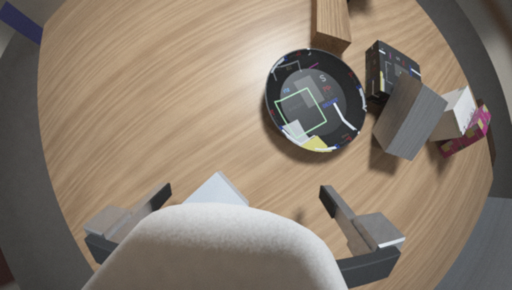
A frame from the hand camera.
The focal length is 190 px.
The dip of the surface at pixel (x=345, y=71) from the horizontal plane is 46 deg.
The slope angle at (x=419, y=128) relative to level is 43 deg.
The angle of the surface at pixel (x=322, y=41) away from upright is 0 deg.
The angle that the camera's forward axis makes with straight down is 6 deg.
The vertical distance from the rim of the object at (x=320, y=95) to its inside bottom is 15 mm.
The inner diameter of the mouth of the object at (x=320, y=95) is 100 mm.
